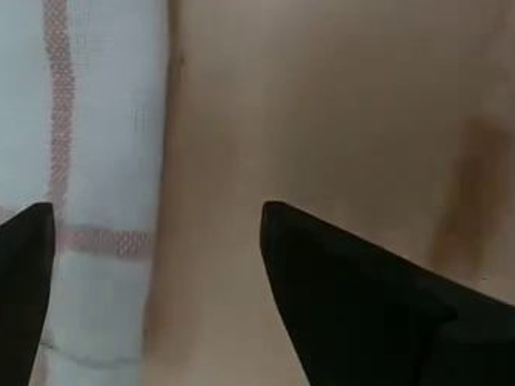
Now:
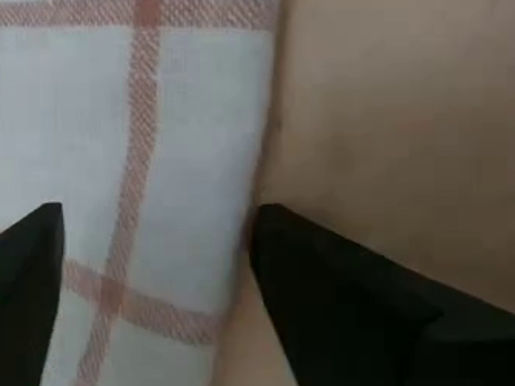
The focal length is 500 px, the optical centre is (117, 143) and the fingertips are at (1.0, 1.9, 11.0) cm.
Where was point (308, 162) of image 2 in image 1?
[211, 97]
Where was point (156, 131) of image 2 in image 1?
[74, 80]
